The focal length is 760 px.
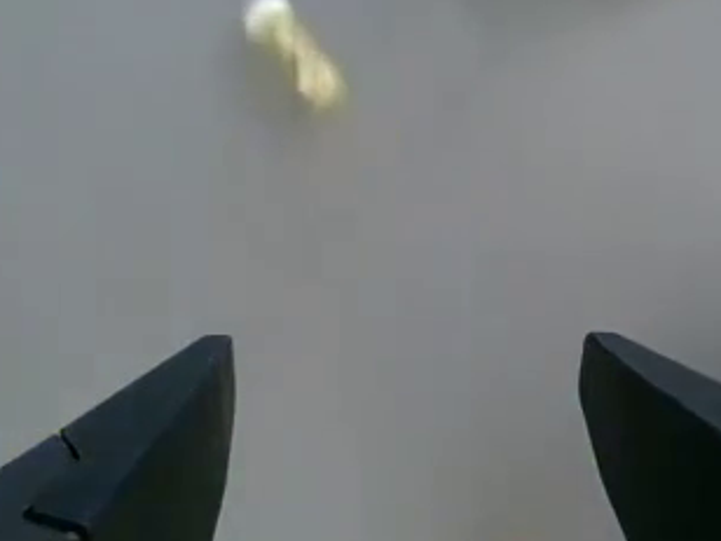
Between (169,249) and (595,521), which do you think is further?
(169,249)

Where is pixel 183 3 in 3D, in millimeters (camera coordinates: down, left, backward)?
(-148, 98, -418)

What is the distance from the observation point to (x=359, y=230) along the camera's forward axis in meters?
0.388

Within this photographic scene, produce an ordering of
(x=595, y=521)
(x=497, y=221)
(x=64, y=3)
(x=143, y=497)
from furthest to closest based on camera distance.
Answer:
(x=64, y=3) > (x=497, y=221) > (x=595, y=521) > (x=143, y=497)

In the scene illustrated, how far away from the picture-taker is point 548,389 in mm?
366

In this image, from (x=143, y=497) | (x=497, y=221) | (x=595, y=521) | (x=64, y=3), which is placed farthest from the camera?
(x=64, y=3)

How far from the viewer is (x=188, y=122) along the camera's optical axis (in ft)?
1.331

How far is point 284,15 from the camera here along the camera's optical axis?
15.54 inches

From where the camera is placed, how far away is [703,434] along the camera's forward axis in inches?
3.03

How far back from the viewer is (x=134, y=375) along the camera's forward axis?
38.5 cm

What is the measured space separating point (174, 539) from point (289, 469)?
29.6 cm

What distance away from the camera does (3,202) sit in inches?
16.03

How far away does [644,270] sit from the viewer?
1.219ft

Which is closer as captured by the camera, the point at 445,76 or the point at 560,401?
the point at 560,401

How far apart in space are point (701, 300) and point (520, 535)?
0.458 ft

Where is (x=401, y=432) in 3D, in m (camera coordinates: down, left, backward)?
(0.077, -0.019, -0.368)

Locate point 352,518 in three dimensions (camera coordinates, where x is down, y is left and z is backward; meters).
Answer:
(0.116, 0.004, -0.363)

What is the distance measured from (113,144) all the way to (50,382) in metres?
0.129

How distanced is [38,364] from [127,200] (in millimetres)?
95

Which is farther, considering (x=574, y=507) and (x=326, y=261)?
(x=326, y=261)

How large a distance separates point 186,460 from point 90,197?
34.7 cm

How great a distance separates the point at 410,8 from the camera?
40.6cm
